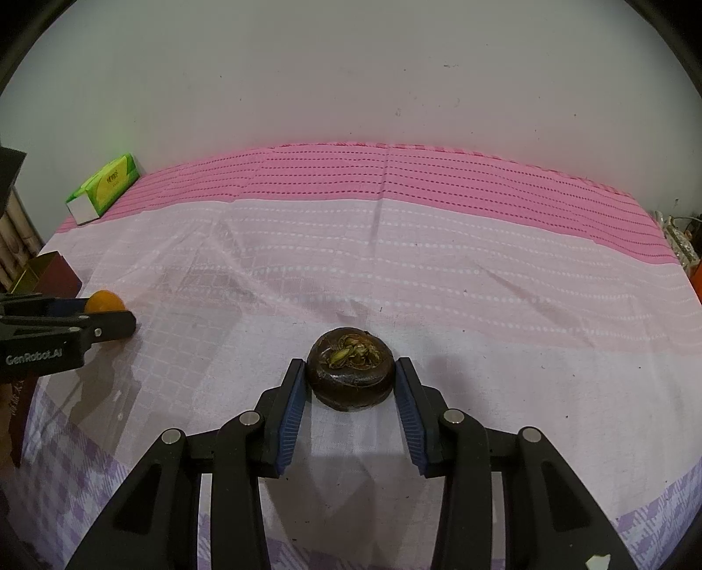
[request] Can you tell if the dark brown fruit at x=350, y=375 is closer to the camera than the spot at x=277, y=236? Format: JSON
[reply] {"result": true}
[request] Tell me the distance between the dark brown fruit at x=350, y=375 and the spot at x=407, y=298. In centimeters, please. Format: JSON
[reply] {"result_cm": 6.4}
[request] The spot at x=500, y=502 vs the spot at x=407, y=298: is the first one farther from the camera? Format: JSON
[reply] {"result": false}
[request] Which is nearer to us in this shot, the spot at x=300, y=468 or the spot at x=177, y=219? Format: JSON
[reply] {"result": "spot at x=300, y=468"}
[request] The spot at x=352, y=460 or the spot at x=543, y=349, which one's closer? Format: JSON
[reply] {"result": "spot at x=352, y=460"}
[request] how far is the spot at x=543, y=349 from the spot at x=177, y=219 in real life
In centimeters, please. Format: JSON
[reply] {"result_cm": 32.5}
